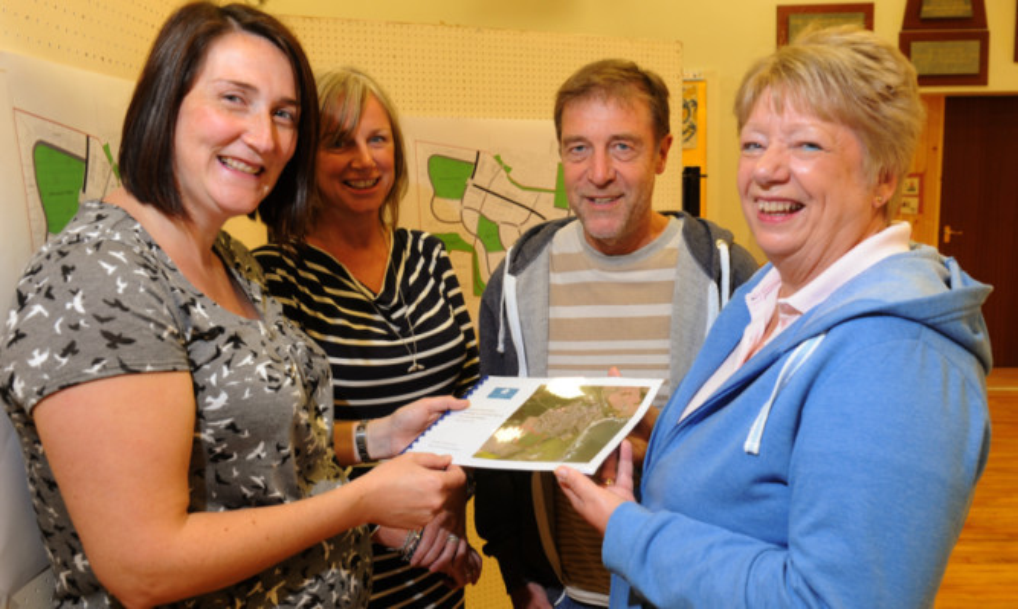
The picture puts the surface at (x=238, y=489) at a depth of 94.2 cm.
The real-world distance between the open brochure at pixel (x=539, y=423) and the necklace at pixel (x=403, y=307) is approximately 33.9 cm.
The camera is separated from the necklace at pixel (x=403, y=307) by 133.2 cm.
The vector from the surface at (x=803, y=209) to the surface at (x=365, y=176) has a length of 65.5 cm.
